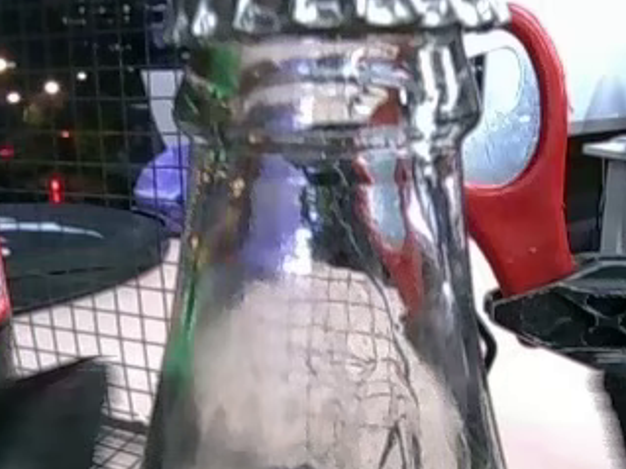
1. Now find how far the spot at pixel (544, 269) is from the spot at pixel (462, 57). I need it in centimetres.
9.2cm
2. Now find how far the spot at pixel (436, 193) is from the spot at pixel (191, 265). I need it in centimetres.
3.1cm
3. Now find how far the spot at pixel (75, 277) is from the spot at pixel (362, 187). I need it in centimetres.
49.5cm
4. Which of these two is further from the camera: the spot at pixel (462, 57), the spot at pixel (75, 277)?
the spot at pixel (75, 277)
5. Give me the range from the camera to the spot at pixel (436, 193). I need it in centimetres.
9.2cm
